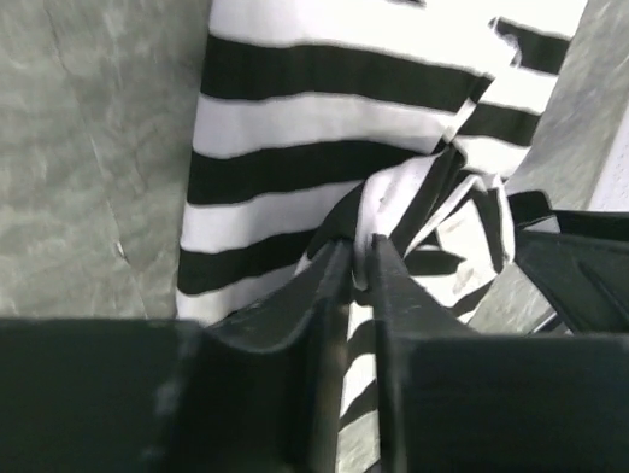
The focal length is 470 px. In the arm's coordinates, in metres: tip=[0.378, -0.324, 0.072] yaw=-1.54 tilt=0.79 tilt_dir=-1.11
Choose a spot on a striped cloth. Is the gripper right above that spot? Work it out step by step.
Striped cloth: pixel (370, 105)
Spot straight below the gripper: (361, 242)
Gap right in the picture ≈ 0.037 m
Gap up in the picture ≈ 0.023 m
Picture right, in the arm's axes = (cos(yaw), sin(yaw)) = (cos(-1.54), sin(-1.54)) = (0.031, -1.000)
Picture up, in the arm's axes = (-sin(yaw), cos(yaw)) = (1.000, 0.031)
Move = gap right * picture right + gap up * picture up = 0.037 * (0.031, -1.000) + 0.023 * (1.000, 0.031) = (0.024, -0.036) m
Target = tip + move = (0.378, -0.324) + (0.024, -0.036) = (0.402, -0.360) m
Length of the move = sqrt(0.024^2 + (-0.036)^2) = 0.043 m
Lined up (within 0.02 m)? 0.043 >= 0.02, so no
